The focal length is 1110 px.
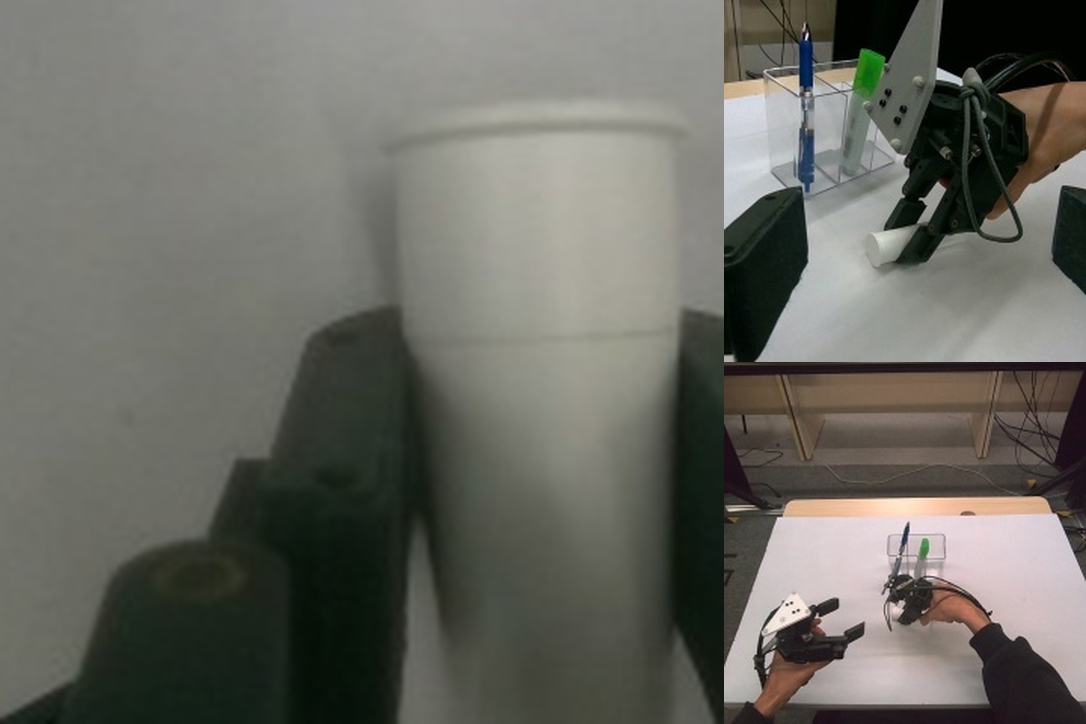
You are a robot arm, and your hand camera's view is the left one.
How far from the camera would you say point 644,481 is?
7.6cm

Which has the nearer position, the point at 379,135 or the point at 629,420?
the point at 629,420

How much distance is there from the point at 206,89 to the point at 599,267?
54 mm

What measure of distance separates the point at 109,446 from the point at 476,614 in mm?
48

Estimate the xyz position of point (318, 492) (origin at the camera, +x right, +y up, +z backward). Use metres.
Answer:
(-0.002, -0.007, -0.064)

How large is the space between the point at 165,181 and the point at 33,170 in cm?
1.3

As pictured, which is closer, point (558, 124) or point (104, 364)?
point (558, 124)

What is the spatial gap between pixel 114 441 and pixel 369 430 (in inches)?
1.94

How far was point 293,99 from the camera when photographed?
0.11 m

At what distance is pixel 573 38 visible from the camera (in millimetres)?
108

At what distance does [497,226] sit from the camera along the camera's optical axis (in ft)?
0.24

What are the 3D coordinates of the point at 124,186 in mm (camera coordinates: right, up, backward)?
(-23, 18, -111)

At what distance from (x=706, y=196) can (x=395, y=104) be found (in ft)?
0.11

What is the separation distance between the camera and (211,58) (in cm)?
11.0

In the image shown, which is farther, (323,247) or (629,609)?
(323,247)

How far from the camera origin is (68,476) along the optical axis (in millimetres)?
113

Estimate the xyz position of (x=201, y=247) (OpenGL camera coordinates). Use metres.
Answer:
(-0.016, 0.011, -0.111)

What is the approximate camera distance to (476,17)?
0.11 metres

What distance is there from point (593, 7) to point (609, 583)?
6.1cm

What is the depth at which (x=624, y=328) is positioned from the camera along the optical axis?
0.07 metres

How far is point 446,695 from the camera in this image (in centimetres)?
8.8
